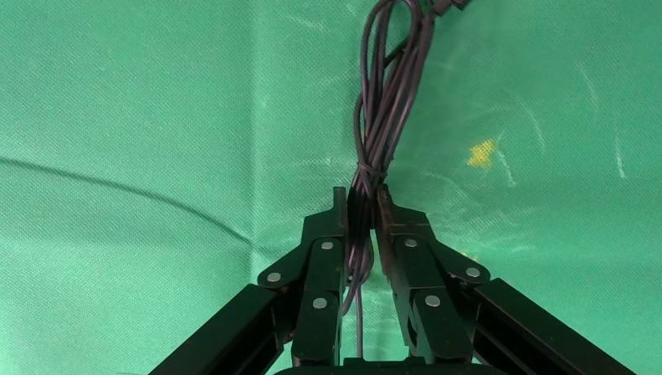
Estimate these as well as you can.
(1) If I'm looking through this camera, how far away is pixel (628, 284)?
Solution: Roughly 185 mm from the viewpoint.
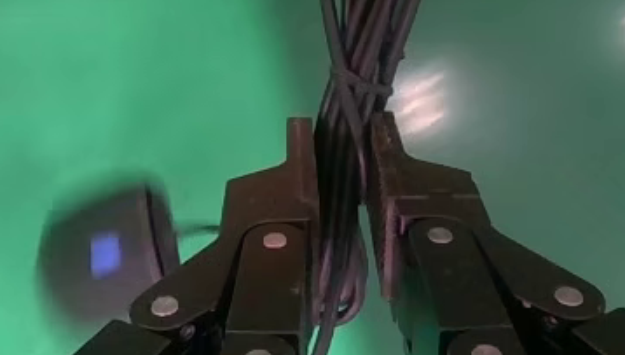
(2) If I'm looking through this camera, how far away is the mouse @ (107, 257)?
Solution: Roughly 386 mm from the viewpoint.
